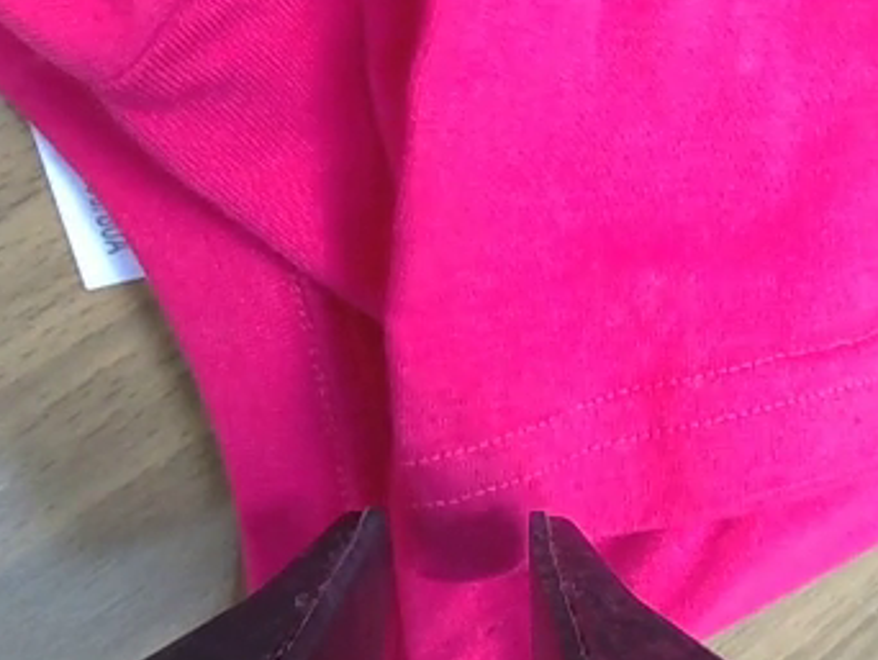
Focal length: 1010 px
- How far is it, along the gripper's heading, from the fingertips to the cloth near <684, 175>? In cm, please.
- about 4.4 cm
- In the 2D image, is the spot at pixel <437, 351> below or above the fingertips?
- above
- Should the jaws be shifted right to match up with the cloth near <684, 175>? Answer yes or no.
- yes
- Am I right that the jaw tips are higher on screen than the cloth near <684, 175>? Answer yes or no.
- no
